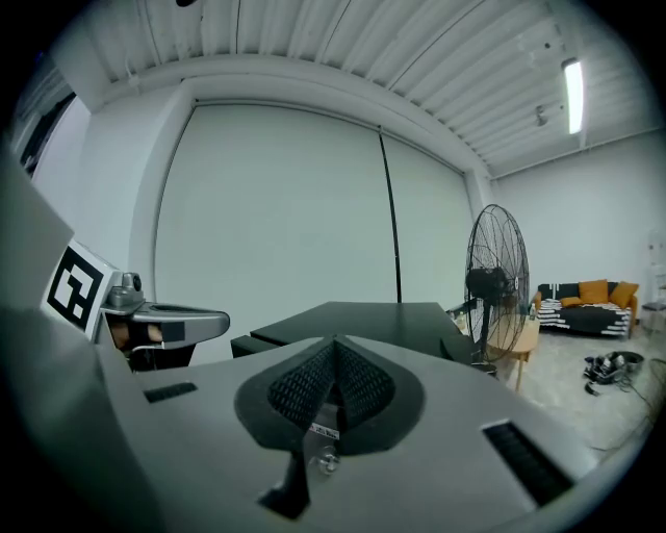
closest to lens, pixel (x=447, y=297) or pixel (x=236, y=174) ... pixel (x=236, y=174)
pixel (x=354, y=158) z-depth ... 47.8 inches
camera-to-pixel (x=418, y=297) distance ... 53.1 inches
